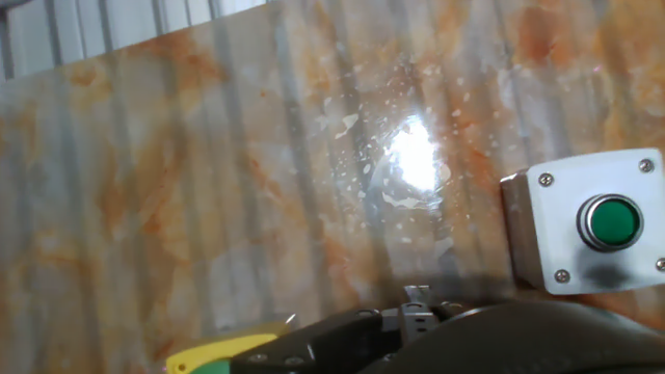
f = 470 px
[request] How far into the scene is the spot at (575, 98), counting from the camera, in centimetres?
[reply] 32.8 centimetres from the camera.
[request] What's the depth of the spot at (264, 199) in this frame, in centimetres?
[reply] It's roughly 35.2 centimetres from the lens.
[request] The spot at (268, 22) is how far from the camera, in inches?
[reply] The camera is 14.2 inches from the spot at (268, 22).
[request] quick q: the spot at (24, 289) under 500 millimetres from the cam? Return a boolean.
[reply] True
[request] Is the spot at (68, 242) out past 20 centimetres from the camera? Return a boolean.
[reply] True
